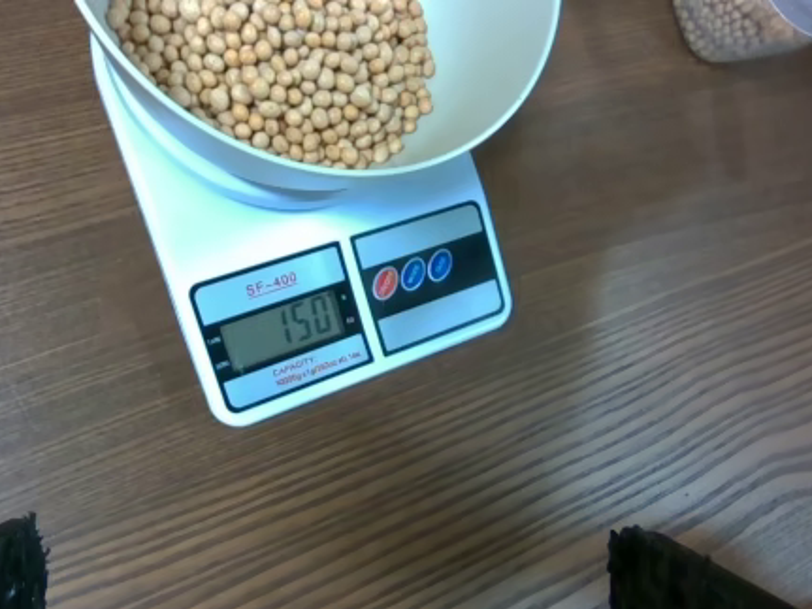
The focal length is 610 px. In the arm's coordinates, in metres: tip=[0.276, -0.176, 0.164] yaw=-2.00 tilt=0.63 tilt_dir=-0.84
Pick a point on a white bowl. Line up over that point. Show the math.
White bowl: pixel (494, 34)
Spot straight below the gripper: (227, 462)
Error right in the picture ≈ 0.087 m
Error up in the picture ≈ 0.164 m
Picture right, in the arm's axes = (cos(yaw), sin(yaw)) = (cos(-2.00), sin(-2.00)) = (-0.416, -0.909)
Picture up, in the arm's axes = (-sin(yaw), cos(yaw)) = (0.909, -0.416)
Move = error right × picture right + error up × picture up = 0.087 × (-0.416, -0.909) + 0.164 × (0.909, -0.416) = (0.113, -0.147) m
New position = tip + move = (0.276, -0.176) + (0.113, -0.147) = (0.389, -0.323) m
Length of the move = √(0.113² + (-0.147)²) = 0.185 m
Already lined up (within 0.02 m)? 0.185 ≥ 0.02, so no
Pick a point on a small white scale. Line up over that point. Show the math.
Small white scale: pixel (330, 289)
Spot straight below the gripper: (227, 462)
Error right in the picture ≈ 0.040 m
Error up in the picture ≈ 0.074 m
Picture right, in the arm's axes = (cos(yaw), sin(yaw)) = (cos(-2.00), sin(-2.00)) = (-0.416, -0.909)
Picture up, in the arm's axes = (-sin(yaw), cos(yaw)) = (0.909, -0.416)
Move = error right × picture right + error up × picture up = 0.040 × (-0.416, -0.909) + 0.074 × (0.909, -0.416) = (0.051, -0.067) m
New position = tip + move = (0.276, -0.176) + (0.051, -0.067) = (0.327, -0.243) m
Length of the move = √(0.051² + (-0.067)²) = 0.084 m
Already lined up (within 0.02 m)? 0.084 ≥ 0.02, so no
